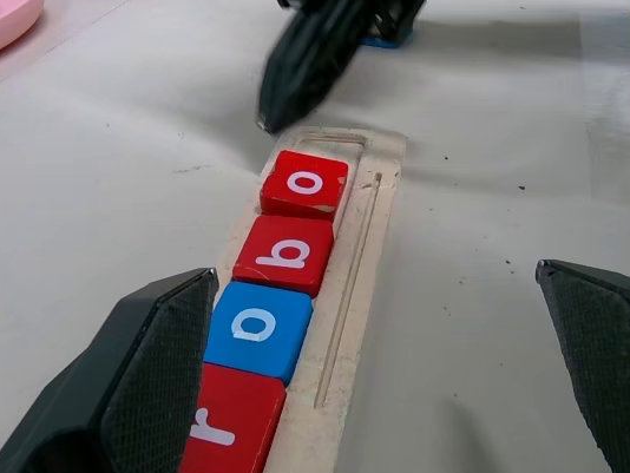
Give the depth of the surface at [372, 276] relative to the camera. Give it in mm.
164 mm.
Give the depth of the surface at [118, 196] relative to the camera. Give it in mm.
216 mm.
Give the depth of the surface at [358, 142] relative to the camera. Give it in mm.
222 mm.
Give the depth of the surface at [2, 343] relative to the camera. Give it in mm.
168 mm.
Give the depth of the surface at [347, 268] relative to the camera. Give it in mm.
167 mm.
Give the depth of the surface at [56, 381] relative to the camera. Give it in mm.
62 mm.
